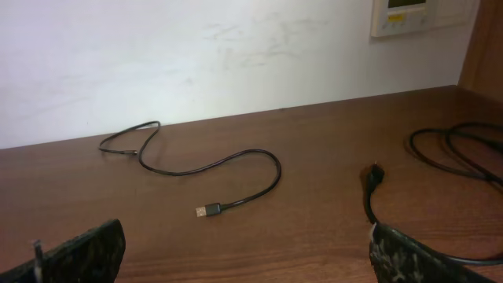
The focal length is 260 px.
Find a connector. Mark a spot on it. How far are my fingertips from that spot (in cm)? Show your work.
Where the fingertips would meet: pixel (248, 234), depth ≈ 9.5 cm
Connector: pixel (212, 209), depth ≈ 34.3 cm
Forward = object depth - fingertip depth = 34.3 - 9.5 = 24.8 cm
Right of the fingertips ≈ -4.9 cm
Down from the fingertips ≈ 5.8 cm
Distance = √(forward² + right² + down²) = √(24.8² + (-4.9)² + 5.8²) = 25.9 cm
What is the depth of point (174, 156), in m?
0.493
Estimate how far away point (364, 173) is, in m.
0.382
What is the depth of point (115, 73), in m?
0.561
